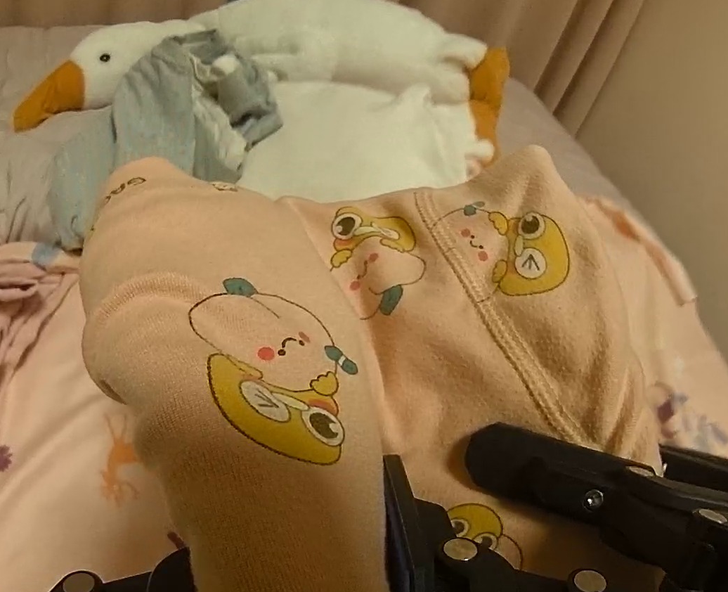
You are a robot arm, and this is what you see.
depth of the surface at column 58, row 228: 365 mm
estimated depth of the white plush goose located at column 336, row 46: 597 mm
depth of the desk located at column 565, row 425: not in the image
